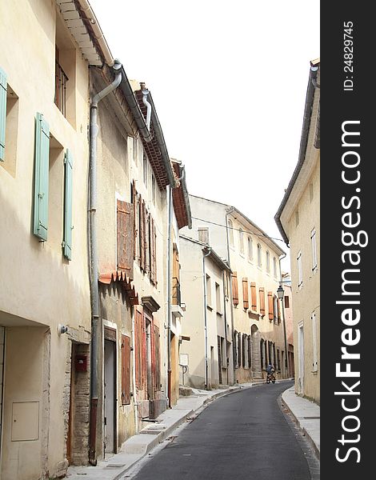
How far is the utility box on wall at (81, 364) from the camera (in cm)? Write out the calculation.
Edges: (81, 354), (81, 372)
Physical span ≈ 27.6 cm
Span in pixels = 372 - 354 = 18 px
Focal length ≈ 760 px
Distance = focal length × physical span / span in pixels = 760 × 27.6 / 18 = 1165.3 cm
